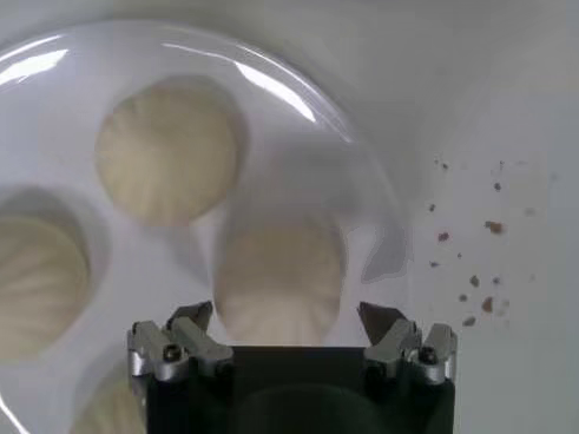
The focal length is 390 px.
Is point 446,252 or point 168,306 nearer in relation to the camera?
point 168,306

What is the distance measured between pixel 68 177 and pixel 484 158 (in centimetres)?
27.4

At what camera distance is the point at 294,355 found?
0.521 ft

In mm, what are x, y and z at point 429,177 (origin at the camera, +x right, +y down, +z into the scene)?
(95, -27, 272)

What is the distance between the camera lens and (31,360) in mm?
224

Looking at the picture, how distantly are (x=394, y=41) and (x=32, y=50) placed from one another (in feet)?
0.732

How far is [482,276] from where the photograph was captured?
0.278 meters

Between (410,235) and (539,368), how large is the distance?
137 mm

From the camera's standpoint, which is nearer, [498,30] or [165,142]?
[165,142]

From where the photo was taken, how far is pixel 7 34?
0.226 meters

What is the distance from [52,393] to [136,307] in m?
0.071

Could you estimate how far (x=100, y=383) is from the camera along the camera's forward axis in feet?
0.756

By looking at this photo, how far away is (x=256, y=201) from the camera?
248 millimetres

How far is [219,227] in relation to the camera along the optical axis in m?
0.244

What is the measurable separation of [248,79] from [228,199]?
0.241 feet

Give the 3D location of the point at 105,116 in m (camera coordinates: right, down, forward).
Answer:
(-0.109, -0.060, 0.227)

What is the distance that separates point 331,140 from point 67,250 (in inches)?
6.66

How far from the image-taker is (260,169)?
0.247 meters

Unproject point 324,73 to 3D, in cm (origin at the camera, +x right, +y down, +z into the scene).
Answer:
(2.3, -9.4, 26.0)

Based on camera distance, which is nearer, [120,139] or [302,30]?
[120,139]

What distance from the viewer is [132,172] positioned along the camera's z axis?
22.0 cm
